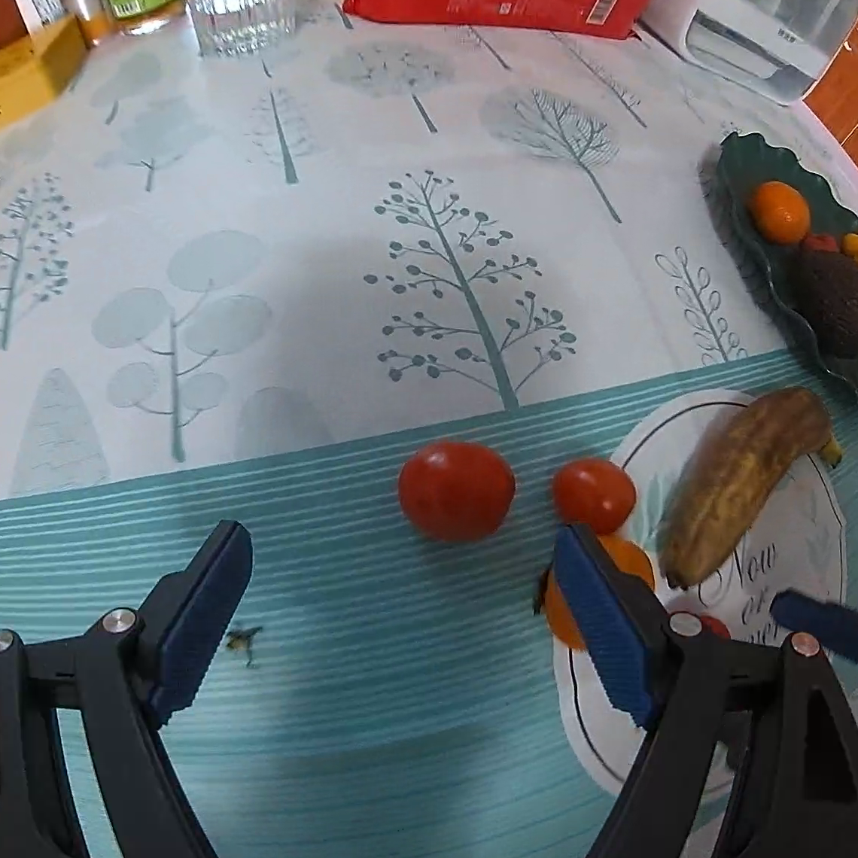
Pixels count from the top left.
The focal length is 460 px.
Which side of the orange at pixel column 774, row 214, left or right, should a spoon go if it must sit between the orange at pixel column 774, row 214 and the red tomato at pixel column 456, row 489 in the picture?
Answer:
left
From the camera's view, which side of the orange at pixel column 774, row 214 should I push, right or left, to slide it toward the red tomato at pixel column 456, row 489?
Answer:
right
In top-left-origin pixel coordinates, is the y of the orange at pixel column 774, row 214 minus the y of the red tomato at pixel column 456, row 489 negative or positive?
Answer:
negative
